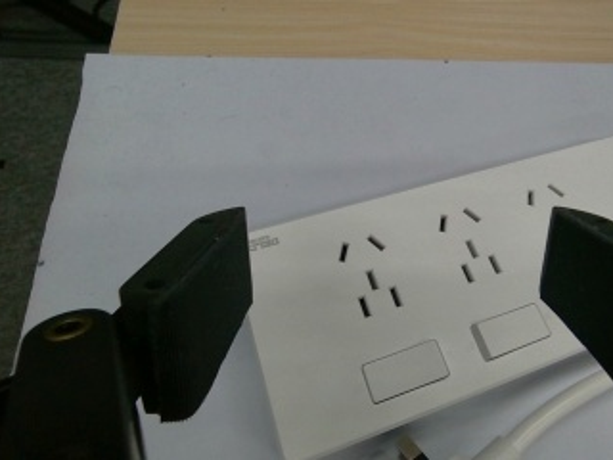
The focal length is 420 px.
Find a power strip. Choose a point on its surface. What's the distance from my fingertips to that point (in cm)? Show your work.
Where the fingertips would meet: pixel (407, 254), depth ≈ 11.2 cm
Power strip: pixel (401, 321), depth ≈ 15.6 cm
Forward = object depth - fingertip depth = 15.6 - 11.2 = 4.4 cm
Right of the fingertips ≈ 0.2 cm
Down from the fingertips ≈ 2.8 cm
Total distance = √(forward² + right² + down²) = √(4.4² + 0.2² + 2.8²) = 5.2 cm
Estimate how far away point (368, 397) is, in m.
0.143
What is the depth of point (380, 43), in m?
0.279
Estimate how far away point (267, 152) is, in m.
0.209
